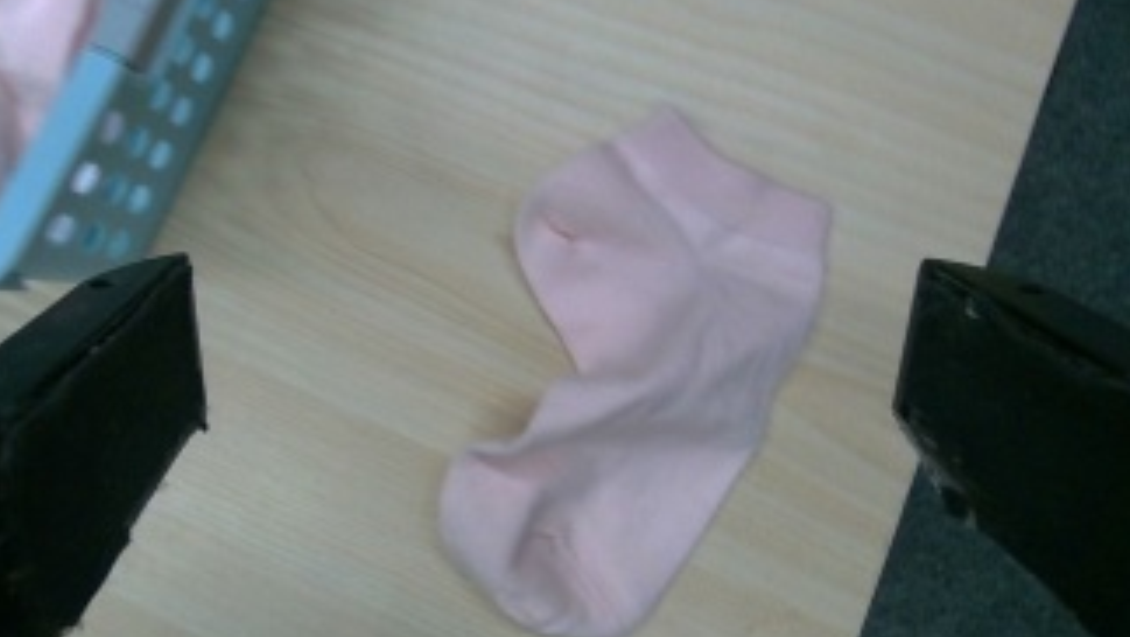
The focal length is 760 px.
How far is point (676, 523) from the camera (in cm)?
23.1
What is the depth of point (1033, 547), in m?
0.072
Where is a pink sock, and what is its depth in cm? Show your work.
Pixel: (666, 246)
Opposite edges: (510, 615), (716, 159)
Apparent span = √((716 − 510)² + (615 − 159)²) = 500 px
True span ≈ 15.5 cm
Depth = focal length × true span / apparent span = 760 × 15.5 / 500 = 23.6 cm
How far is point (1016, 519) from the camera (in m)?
0.075
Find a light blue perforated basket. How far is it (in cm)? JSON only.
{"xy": [78, 211], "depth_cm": 20.2}
